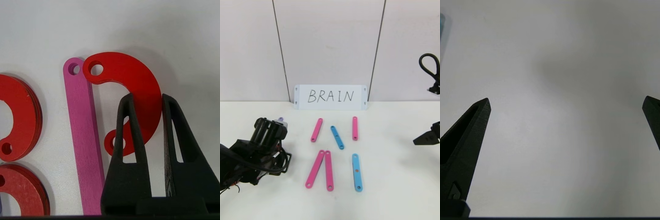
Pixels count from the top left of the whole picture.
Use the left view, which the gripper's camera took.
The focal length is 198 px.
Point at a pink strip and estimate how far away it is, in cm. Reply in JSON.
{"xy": [83, 131], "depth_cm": 14.1}
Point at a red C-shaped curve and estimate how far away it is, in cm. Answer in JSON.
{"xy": [137, 82], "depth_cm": 12.4}
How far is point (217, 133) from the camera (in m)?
0.131
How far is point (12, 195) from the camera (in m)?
0.151
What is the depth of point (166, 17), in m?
0.138
